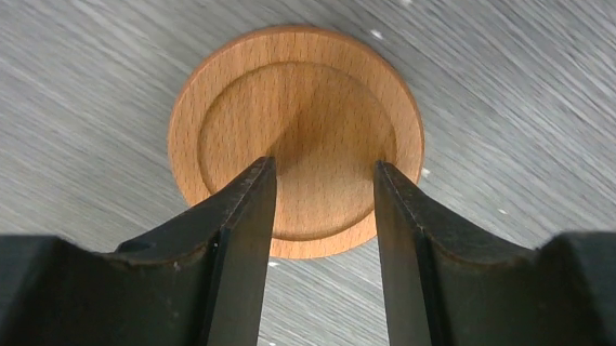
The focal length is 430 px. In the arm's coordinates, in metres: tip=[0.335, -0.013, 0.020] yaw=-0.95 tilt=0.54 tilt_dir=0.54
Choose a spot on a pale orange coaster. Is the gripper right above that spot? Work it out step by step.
Pale orange coaster: at (302, 95)
Where the gripper would land: (323, 162)
Gap right in the picture ~ -0.007 m
Gap up in the picture ~ 0.025 m
Picture right, in the arm's axes = (cos(yaw), sin(yaw)) = (cos(-0.95), sin(-0.95)) = (0.582, -0.813)
Picture up, in the arm's axes = (-sin(yaw), cos(yaw)) = (0.813, 0.582)
Move = gap right * picture right + gap up * picture up = -0.007 * (0.582, -0.813) + 0.025 * (0.813, 0.582) = (0.016, 0.020) m
New position = tip + move = (0.335, -0.013) + (0.016, 0.020) = (0.351, 0.007) m
Distance to move = sqrt(0.016**2 + 0.020**2) = 0.026 m
Lined up (within 0.02 m)? 0.026 >= 0.02, so no
